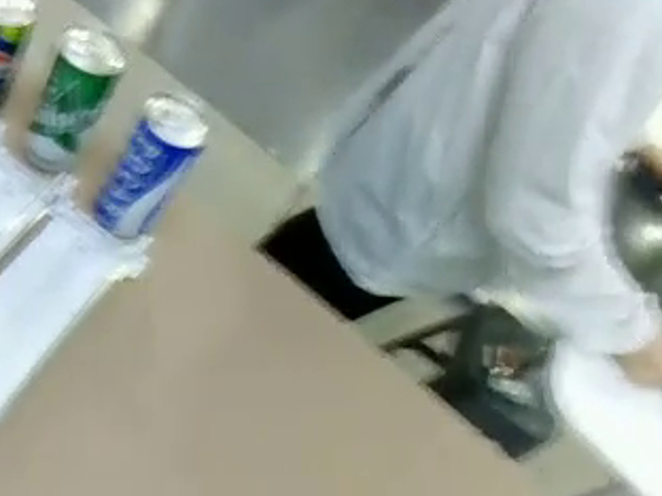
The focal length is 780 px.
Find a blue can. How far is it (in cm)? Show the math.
Position in the image: (164, 149)
Edge pixels: (126, 154), (179, 181)
Span in the image = √((179 - 126)² + (181 - 154)²) = 59 px
Physical span ≈ 4.4 cm
Depth = focal length · physical span / span in the image = 780 · 4.4 / 59 = 58.2 cm
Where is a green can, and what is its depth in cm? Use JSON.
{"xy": [90, 64], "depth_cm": 51.9}
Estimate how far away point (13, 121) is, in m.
0.62
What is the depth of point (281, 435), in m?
0.63
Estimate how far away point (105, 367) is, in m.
0.58
